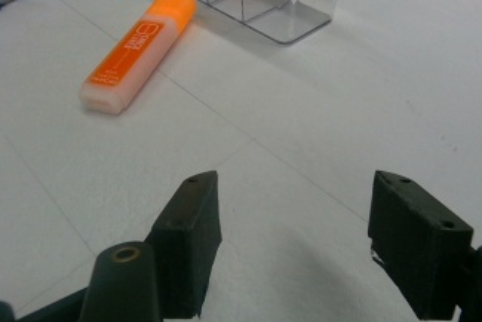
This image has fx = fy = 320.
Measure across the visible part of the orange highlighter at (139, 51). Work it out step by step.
Real size ≈ 2.6 cm
Edges: (123, 38), (156, 66)
Size in pixels = √((156 − 123)² + (66 − 38)²) = 43 px
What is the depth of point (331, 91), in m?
0.199
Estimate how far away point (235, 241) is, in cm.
13.9
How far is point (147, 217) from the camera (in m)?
0.145
